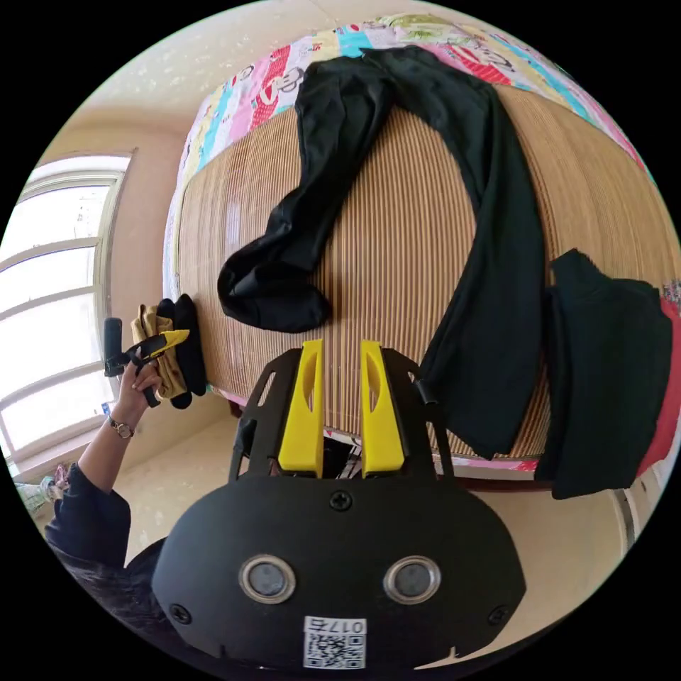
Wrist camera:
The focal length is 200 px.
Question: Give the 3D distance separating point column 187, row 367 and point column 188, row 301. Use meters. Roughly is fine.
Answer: 0.17 m

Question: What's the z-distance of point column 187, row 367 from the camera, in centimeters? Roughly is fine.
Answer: 44 cm

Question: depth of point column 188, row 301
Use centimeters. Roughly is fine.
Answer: 43 cm

